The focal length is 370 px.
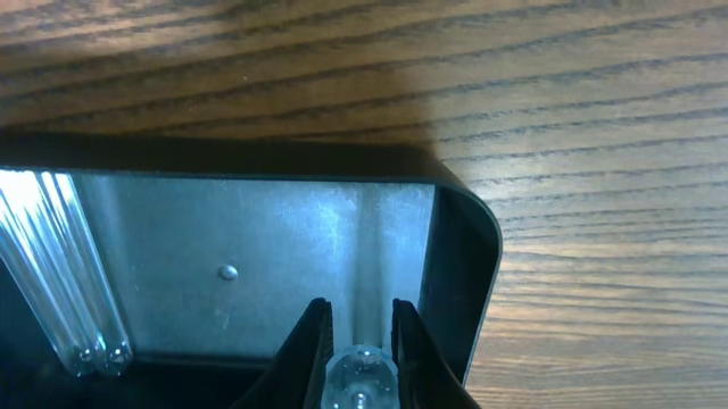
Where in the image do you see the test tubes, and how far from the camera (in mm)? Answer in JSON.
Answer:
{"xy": [57, 261], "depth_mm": 146}

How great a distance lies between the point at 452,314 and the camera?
0.126 m

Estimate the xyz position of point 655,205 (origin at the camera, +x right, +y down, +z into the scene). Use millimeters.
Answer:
(109, -1, 137)

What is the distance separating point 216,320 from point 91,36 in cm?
11.6

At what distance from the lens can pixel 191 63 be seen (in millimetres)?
115

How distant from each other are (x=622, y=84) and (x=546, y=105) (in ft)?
0.077

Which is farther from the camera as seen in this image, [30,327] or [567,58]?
[30,327]

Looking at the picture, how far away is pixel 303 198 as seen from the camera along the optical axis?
135mm

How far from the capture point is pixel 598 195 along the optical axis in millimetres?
136

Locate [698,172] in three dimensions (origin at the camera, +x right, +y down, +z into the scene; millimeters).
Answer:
(119, -13, 131)

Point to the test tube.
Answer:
(362, 375)

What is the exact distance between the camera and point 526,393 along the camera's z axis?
19.2 cm

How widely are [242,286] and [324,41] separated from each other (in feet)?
0.333

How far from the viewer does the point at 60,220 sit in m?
0.139

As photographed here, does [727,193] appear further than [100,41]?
Yes

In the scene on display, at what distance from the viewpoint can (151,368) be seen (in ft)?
0.578

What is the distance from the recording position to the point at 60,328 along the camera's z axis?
6.24 inches

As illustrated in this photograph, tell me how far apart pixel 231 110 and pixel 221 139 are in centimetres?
1.1
